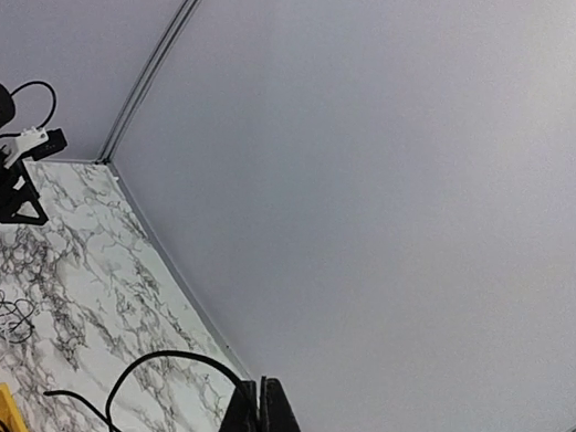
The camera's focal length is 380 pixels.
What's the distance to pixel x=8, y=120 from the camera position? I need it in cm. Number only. 35.0
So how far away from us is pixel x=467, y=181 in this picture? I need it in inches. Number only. 21.7
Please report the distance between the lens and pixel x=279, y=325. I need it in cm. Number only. 73.4
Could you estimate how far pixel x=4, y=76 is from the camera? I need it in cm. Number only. 64.0
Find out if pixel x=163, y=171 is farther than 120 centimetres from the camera no
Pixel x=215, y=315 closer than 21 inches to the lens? no
